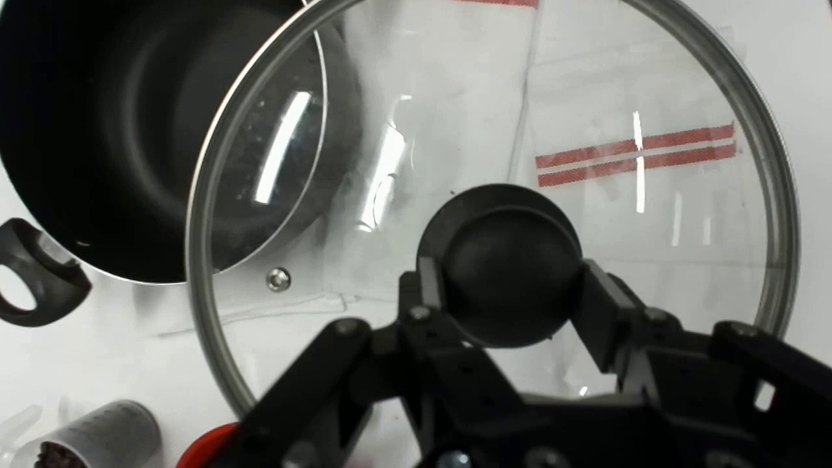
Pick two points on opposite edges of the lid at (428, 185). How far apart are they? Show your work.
Real size ~ 24.0 cm
Edge pixels: (188, 222), (778, 133)
Size in the image = sqrt((778 - 188)**2 + (222 - 133)**2) = 597 px
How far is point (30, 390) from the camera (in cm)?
48.8
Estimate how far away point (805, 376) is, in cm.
10.2
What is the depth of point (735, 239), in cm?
36.7
